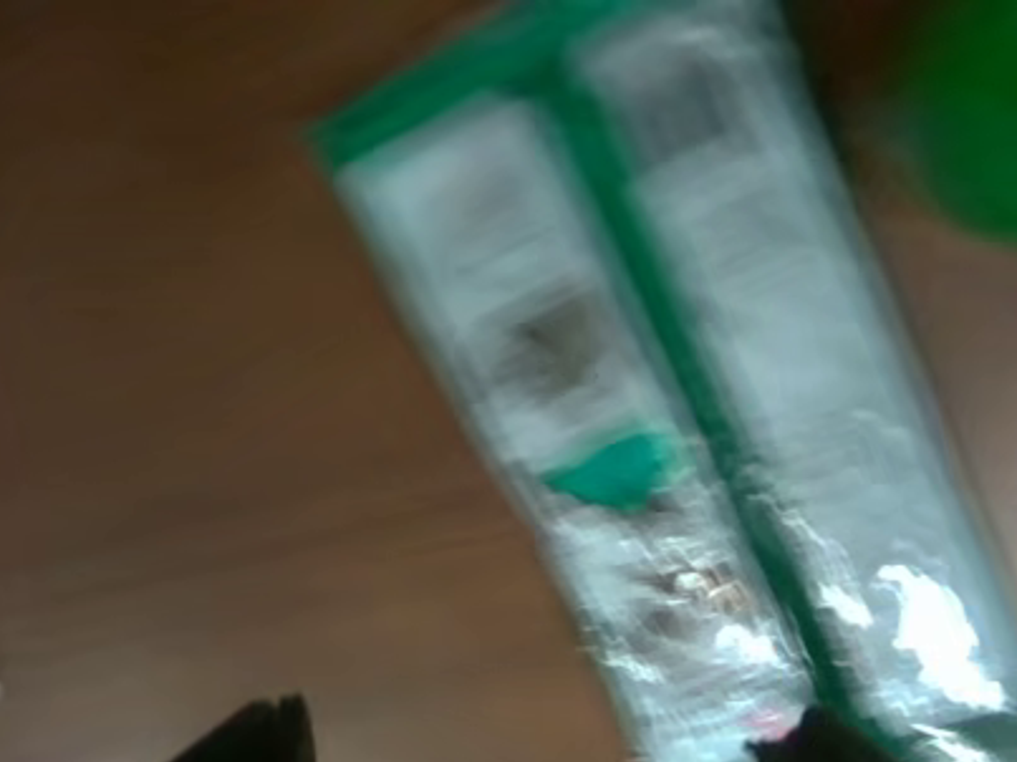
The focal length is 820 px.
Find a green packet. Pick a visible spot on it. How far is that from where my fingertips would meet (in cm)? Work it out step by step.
Where the fingertips would meet: at (526, 751), depth ≈ 9.5 cm
Green packet: at (594, 193), depth ≈ 25.5 cm
Forward = object depth - fingertip depth = 25.5 - 9.5 = 16.0 cm
Right of the fingertips ≈ 2.1 cm
Down from the fingertips ≈ -11.5 cm
Total distance = sqrt(forward^2 + right^2 + down^2) = sqrt(16.0^2 + 2.1^2 + (-11.5)^2) = 19.8 cm
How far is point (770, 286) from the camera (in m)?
0.253
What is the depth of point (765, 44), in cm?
24.4
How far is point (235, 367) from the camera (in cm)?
30.9
